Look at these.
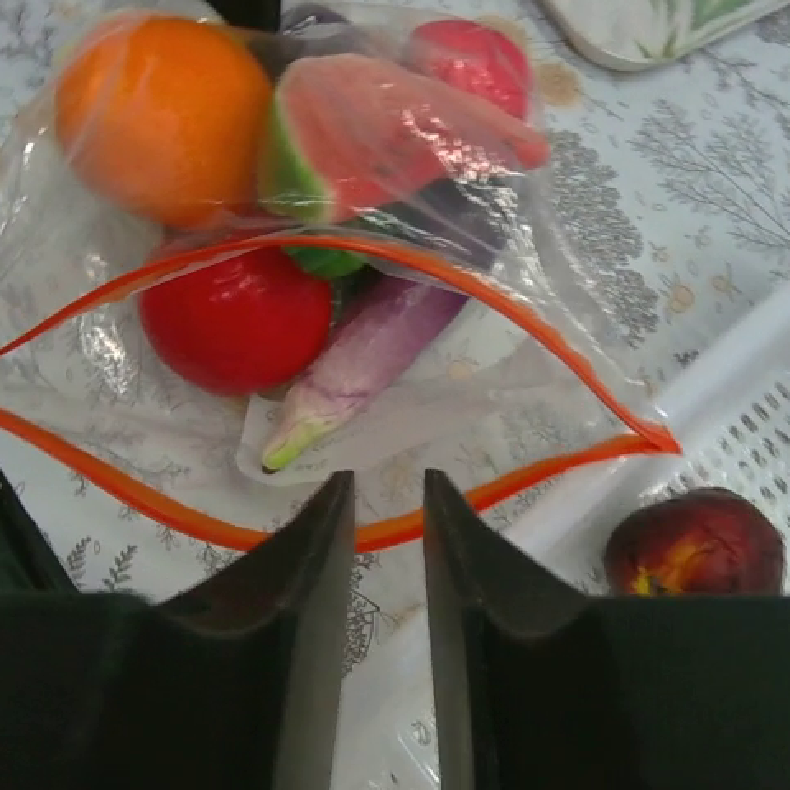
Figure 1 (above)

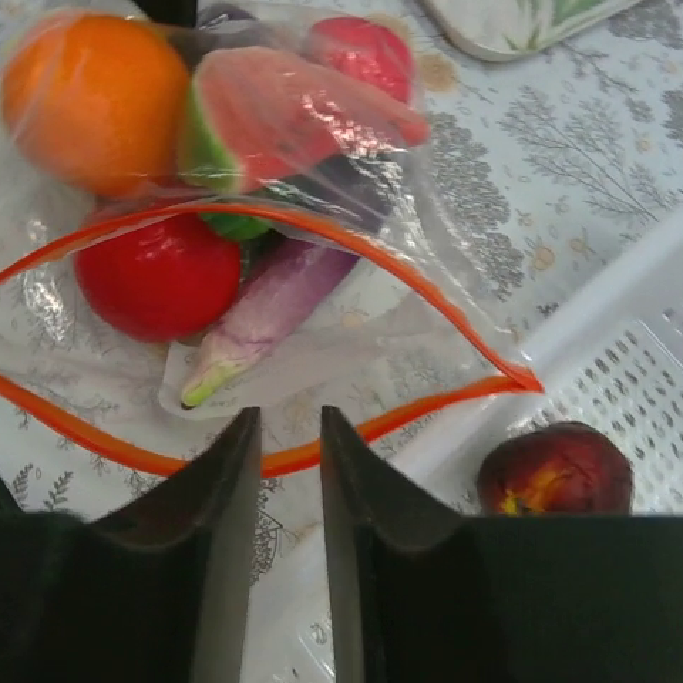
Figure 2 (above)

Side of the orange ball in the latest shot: left.
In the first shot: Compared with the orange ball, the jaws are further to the right in the image.
